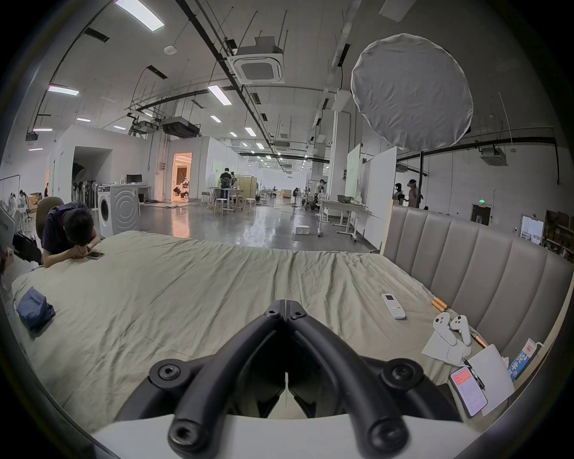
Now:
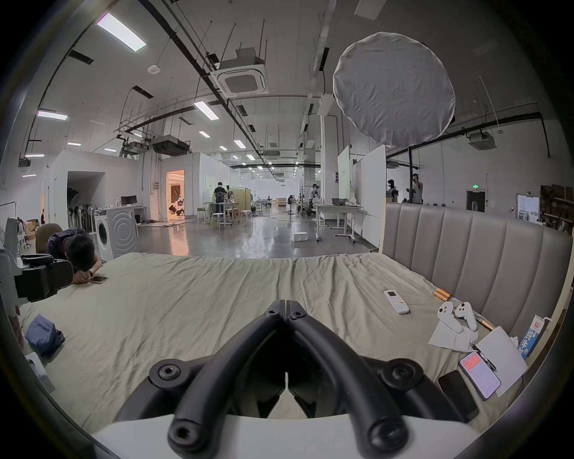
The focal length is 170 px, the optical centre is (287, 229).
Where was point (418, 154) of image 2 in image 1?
[428, 161]
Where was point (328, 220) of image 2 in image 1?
[332, 216]
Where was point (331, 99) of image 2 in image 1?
[348, 96]
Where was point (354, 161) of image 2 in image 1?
[364, 161]
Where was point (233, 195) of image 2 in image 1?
[238, 182]
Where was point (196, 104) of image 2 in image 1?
[210, 88]
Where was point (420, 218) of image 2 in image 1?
[425, 225]
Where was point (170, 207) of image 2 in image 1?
[175, 189]
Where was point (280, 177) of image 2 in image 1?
[288, 168]
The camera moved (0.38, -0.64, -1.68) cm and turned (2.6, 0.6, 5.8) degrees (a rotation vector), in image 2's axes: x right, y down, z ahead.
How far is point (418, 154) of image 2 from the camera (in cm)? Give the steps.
In image 1: (428, 161)
Lens distortion: too large to triangulate
Estimated depth ≈ 639.2 cm
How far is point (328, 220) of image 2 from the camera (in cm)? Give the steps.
In image 1: (332, 216)
Lens distortion: small
Corrected for the turn = (332, 216) rotated by (-2.6, -0.6, -5.8) degrees = (329, 219)
Disparity in x = 329 - 328 = 1 px, too small to triangulate
Estimated depth ≈ 556.2 cm
